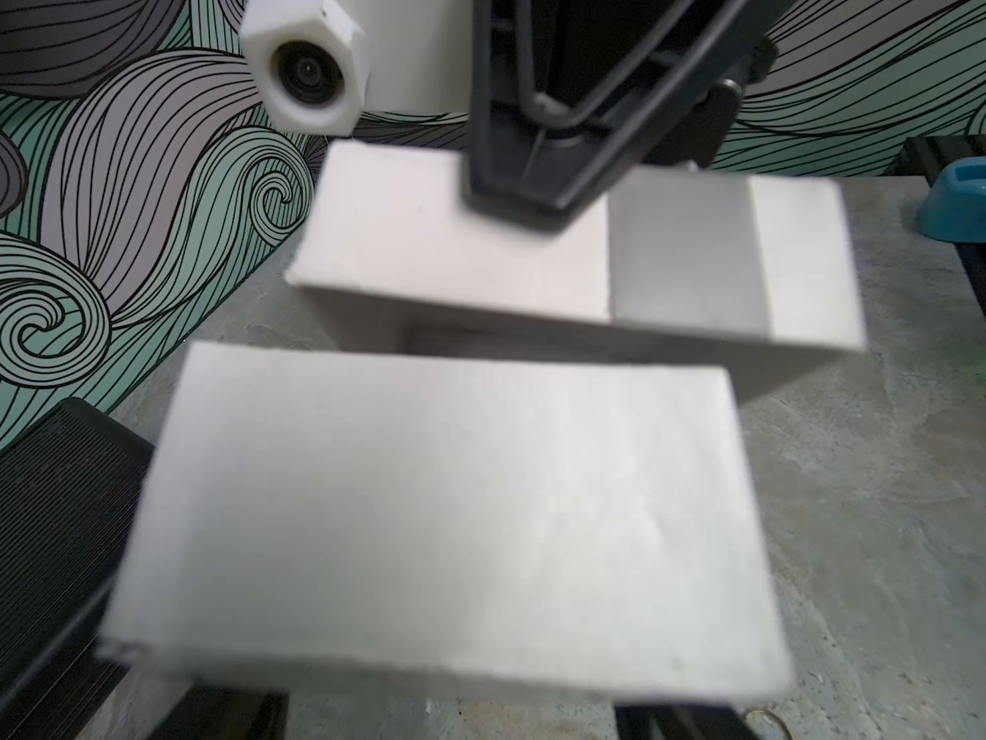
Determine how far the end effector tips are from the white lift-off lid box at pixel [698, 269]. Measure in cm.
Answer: Approx. 7.7 cm
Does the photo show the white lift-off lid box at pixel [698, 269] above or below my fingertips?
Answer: Above
